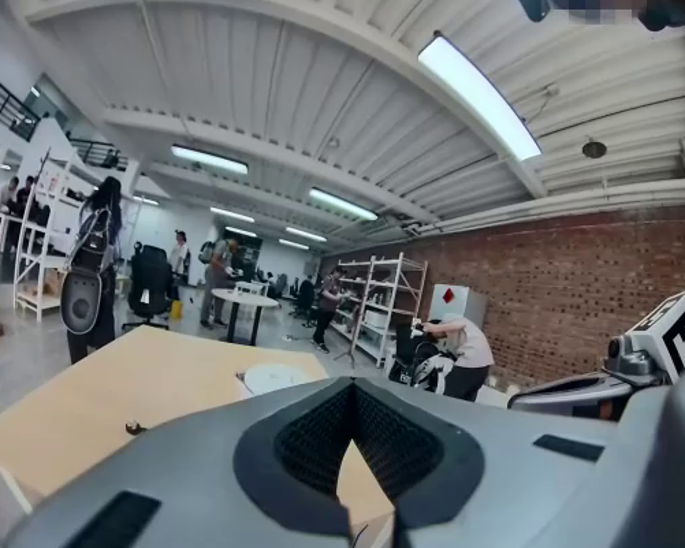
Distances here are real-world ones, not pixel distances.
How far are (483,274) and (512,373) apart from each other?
1.429 meters

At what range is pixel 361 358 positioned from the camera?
360.1 centimetres

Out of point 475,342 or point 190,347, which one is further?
point 475,342

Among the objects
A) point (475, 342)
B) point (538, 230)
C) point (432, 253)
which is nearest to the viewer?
point (475, 342)

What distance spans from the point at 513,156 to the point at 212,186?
17.122 ft

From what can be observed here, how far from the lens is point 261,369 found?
36.2cm

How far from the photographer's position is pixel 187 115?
1996 millimetres

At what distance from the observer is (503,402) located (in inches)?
69.17

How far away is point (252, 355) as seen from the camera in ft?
3.248

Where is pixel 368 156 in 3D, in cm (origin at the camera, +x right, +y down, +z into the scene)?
(33.4, -156.2, 251.5)

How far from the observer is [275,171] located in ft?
11.236

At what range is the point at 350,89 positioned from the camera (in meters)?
1.513

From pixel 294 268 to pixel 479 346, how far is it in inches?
221.57

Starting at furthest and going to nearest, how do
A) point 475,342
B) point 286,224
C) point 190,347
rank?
point 286,224
point 475,342
point 190,347

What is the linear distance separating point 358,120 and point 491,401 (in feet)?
11.425

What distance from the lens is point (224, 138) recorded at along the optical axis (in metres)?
2.296

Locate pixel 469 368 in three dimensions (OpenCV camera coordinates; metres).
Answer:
(1.026, 0.767, 1.416)

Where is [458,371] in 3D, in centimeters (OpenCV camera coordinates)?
(95.2, 80.1, 145.9)

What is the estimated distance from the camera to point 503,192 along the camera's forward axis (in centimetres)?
230.0

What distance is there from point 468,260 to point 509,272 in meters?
0.722

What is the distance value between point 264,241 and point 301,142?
4.035 m

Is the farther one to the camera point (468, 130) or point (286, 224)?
point (286, 224)

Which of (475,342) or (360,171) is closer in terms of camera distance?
(475,342)
